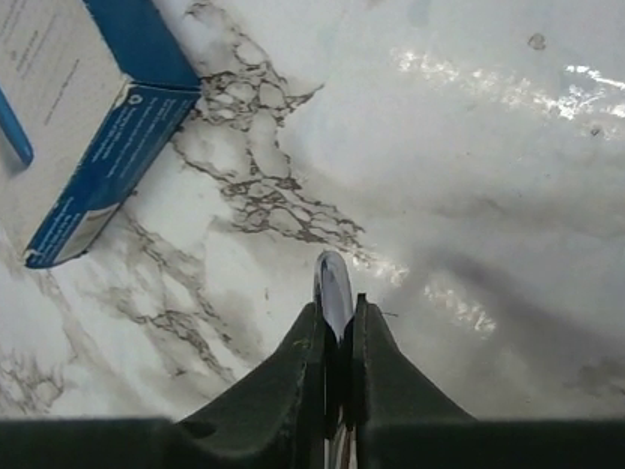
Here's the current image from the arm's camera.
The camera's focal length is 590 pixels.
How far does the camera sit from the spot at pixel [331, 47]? The spot at pixel [331, 47] sits about 19.0 cm away.
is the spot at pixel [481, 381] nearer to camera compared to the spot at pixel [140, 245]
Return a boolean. True
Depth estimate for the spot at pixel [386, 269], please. I'd estimate 18.5 cm.
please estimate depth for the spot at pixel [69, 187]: I'd say 23.7 cm.
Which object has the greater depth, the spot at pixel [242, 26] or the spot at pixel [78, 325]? It would be the spot at pixel [78, 325].
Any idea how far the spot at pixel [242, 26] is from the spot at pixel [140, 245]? Roughly 10.8 cm.
